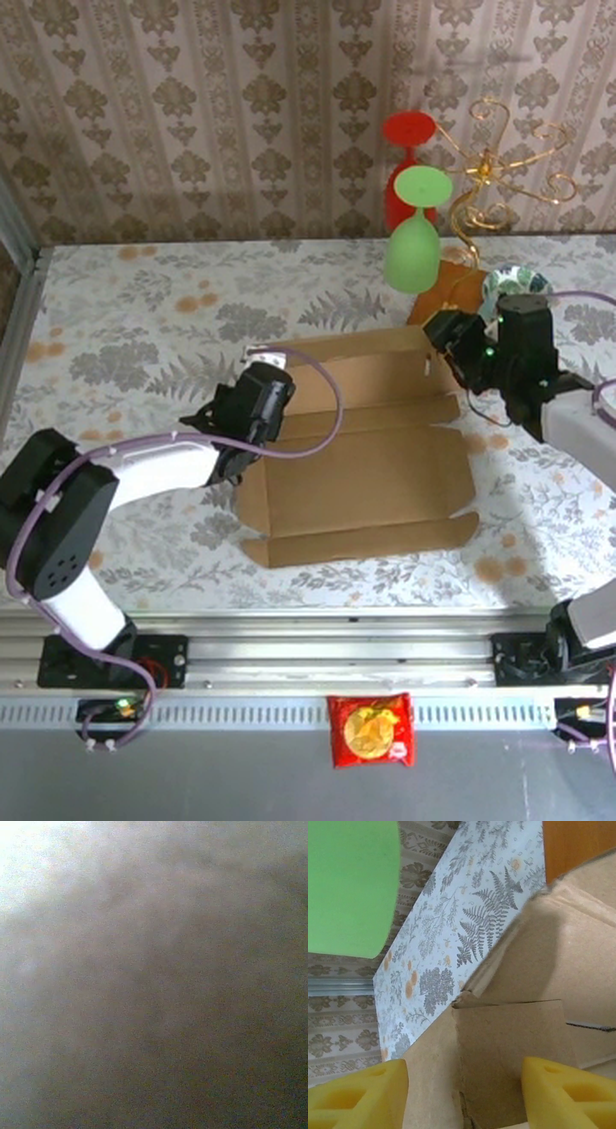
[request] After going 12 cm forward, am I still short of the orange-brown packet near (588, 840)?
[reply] Yes
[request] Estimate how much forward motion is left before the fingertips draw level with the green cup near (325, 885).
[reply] The approach depth from the fingertips to the green cup near (325, 885) is about 3.8 cm.
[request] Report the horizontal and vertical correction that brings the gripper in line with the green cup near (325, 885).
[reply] You point straight at the green cup near (325, 885) after moving 5.6 cm to the left and 6.2 cm up.
